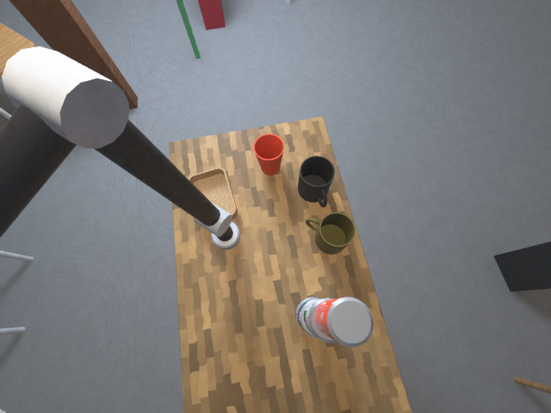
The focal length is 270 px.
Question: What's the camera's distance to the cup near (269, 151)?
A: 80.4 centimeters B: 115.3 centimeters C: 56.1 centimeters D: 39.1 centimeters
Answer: A

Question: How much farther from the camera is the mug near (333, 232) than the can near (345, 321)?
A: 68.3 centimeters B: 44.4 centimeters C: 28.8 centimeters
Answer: B

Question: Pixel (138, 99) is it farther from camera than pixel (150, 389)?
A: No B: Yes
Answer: B

